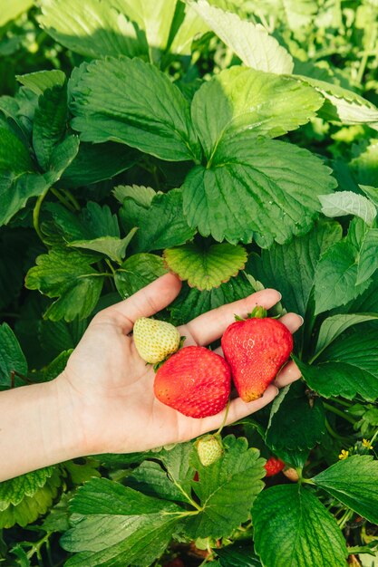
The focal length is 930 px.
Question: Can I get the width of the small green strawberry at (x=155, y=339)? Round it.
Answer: 0.03 metres

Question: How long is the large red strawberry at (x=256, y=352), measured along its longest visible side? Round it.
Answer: 0.06 metres

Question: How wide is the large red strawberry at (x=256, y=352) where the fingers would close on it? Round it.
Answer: 0.04 metres

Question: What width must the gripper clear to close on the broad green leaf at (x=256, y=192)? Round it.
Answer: 0.08 metres

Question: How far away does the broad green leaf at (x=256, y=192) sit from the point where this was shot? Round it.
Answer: 0.64 metres

